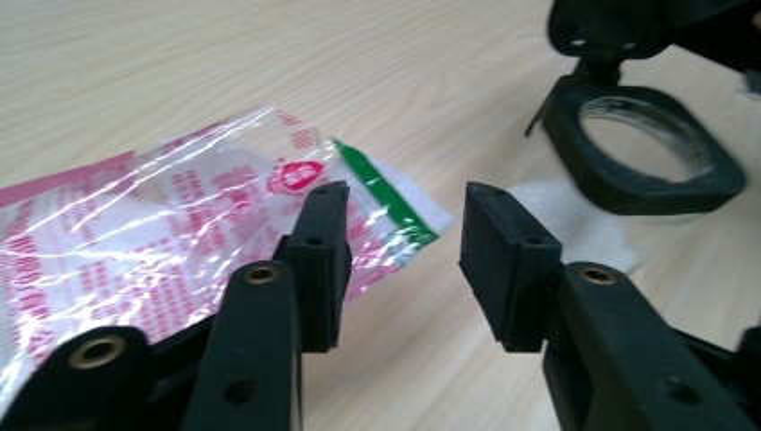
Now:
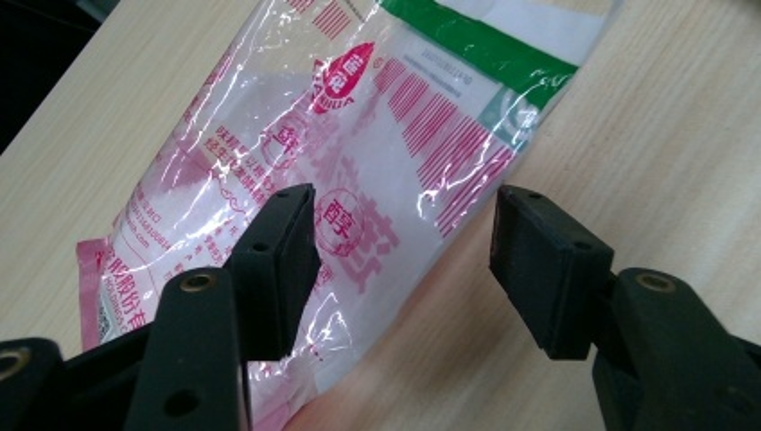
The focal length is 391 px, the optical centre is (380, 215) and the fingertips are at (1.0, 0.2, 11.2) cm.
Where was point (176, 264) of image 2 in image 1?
[96, 261]
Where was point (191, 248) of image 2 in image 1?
[117, 252]
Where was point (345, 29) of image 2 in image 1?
[308, 147]
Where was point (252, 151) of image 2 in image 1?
[210, 199]
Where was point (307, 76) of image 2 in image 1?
[270, 164]
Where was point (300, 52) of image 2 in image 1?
[272, 146]
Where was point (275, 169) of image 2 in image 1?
[222, 218]
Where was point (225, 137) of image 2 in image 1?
[191, 178]
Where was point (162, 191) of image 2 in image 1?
[109, 195]
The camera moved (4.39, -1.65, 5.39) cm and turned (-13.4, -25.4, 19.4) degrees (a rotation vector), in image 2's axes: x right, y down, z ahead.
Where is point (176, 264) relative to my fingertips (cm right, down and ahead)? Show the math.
Match in image 1: (96, 261)
Lens distortion: small
Without the rotation = (96, 261) rotated by (13.4, 25.4, -19.4) degrees = (318, 218)
Disparity in x = 318 - 176 = 142 px
Pixels from centre = 318 - 380 = -62 px
Depth = (focal length · move right - pixels from centre · move ahead) / disparity = (391 · 4.39 - (-62) · 5.39) / 142 = (1716.49 - (-334.18)) / 142 = 2050.67 / 142 = 14.4 cm
Right of the camera = (x - centre x) · depth / focal length = (176 - 380) · 14.4 / 391 = -7.5 cm
Down from the camera = (y - centre y) · depth / focal length = (264 - 215) · 14.4 / 391 = 1.8 cm
Offset = (right, down, depth) - fingertips = (-7.5, 1.8, 14.4) - (1.0, 0.2, 11.2) = (-8.5, 1.6, 3.2) cm
Between the fingers? no
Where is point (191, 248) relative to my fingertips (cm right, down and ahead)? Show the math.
Match in image 1: (117, 252)
Lens distortion: small
Without the rotation = (117, 252) rotated by (13.4, 25.4, -19.4) degrees = (328, 207)
Disparity in x = 328 - 191 = 137 px
Pixels from centre = 328 - 380 = -52 px
Depth = (focal length · move right - pixels from centre · move ahead) / disparity = (391 · 4.39 - (-52) · 5.39) / 137 = (1716.49 - (-280.28)) / 137 = 1996.77 / 137 = 14.6 cm
Right of the camera = (x - centre x) · depth / focal length = (191 - 380) · 14.6 / 391 = -7.1 cm
Down from the camera = (y - centre y) · depth / focal length = (248 - 215) · 14.6 / 391 = 1.2 cm
Offset = (right, down, depth) - fingertips = (-7.1, 1.2, 14.6) - (1.0, 0.2, 11.2) = (-8.1, 1.0, 3.4) cm
Between the fingers? no
